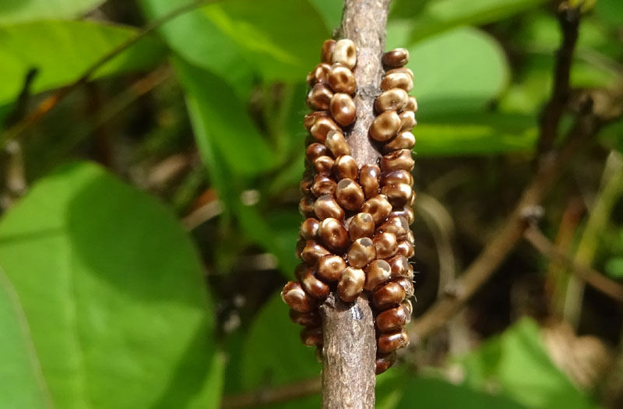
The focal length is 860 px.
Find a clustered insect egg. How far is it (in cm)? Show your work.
Location: (356, 200)
Edge pixels: (353, 44), (377, 371)
Size in pixels = sqrt((377 - 353)**2 + (371 - 44)**2) = 328 px
Physical size ~ 2.0 cm
Distance = focal length * physical size / size in pixels = 860 * 2.0 / 328 = 5.2 cm
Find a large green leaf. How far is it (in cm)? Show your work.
Location: (457, 70)
Edge pixels: (387, 47), (507, 70)
Size in pixels = sqrt((507 - 387)**2 + (70 - 47)**2) = 122 px
Physical size ~ 1.3 cm
Distance = focal length * physical size / size in pixels = 860 * 1.3 / 122 = 9.2 cm
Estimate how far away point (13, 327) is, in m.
0.066
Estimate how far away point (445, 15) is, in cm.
8.0
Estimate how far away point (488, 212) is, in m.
0.113
